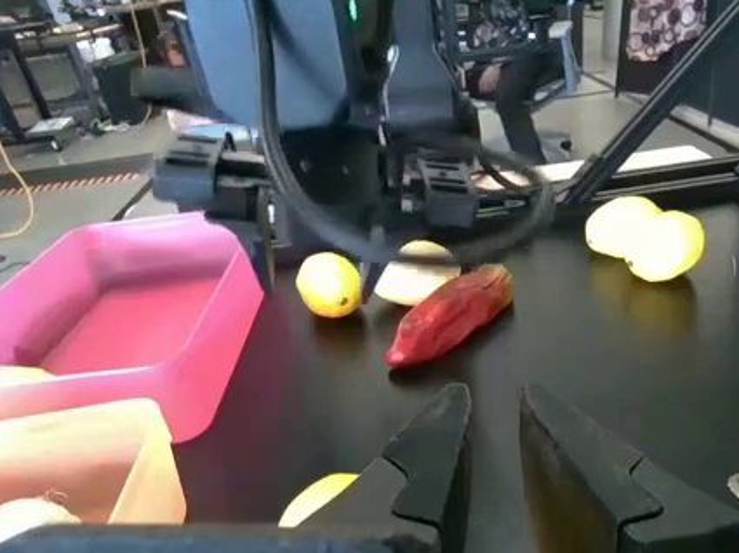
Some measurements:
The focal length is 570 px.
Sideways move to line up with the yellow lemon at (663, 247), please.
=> Right: 159 millimetres.
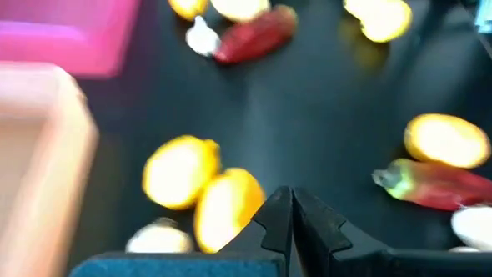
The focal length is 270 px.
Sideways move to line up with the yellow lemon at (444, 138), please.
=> Right: 166 millimetres.
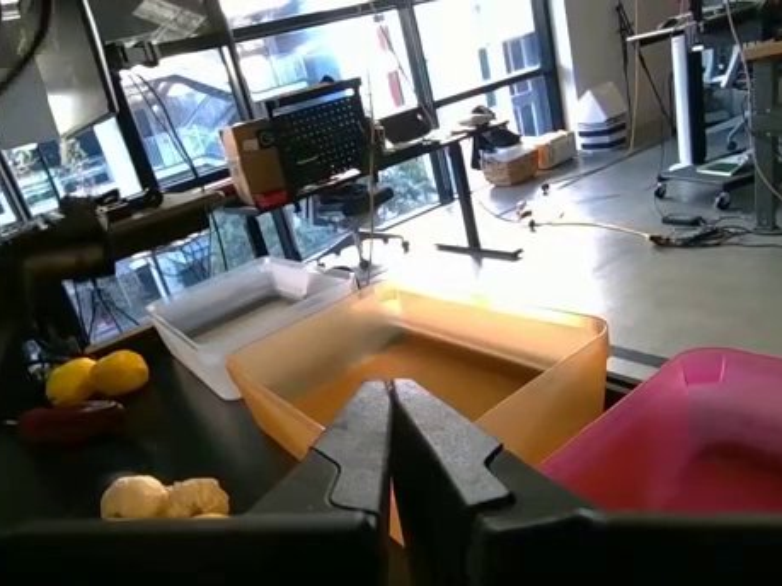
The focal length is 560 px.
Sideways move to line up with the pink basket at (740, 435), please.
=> Right: 199 millimetres.
